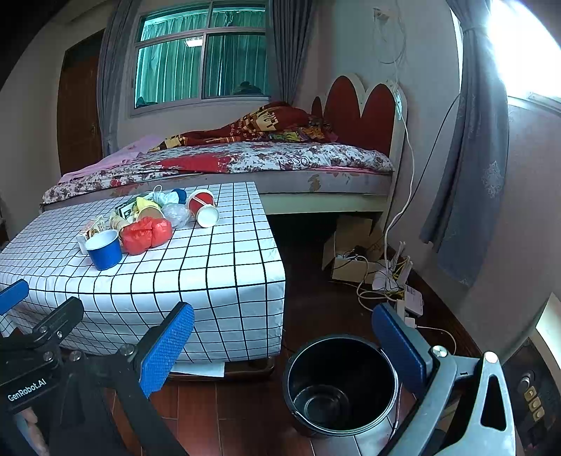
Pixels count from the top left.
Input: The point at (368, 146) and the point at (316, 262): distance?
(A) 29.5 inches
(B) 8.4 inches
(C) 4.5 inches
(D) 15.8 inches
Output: A
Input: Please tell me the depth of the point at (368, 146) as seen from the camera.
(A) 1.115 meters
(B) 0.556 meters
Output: A
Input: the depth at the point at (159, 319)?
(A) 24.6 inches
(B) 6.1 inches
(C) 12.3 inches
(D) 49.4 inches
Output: C
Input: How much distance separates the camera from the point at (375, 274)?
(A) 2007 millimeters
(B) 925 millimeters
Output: B
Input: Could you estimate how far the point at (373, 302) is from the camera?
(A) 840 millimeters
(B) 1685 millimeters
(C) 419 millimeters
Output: A
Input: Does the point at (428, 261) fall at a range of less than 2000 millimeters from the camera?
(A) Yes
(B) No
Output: A
